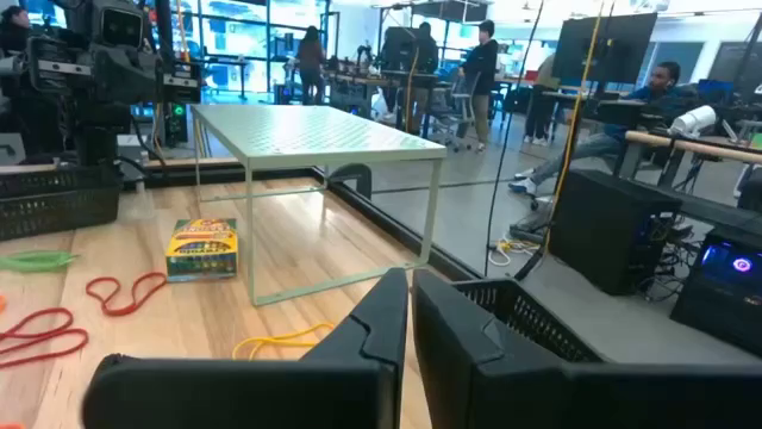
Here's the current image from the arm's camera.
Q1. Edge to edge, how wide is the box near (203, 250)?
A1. 2.9 inches

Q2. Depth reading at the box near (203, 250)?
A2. 16.8 inches

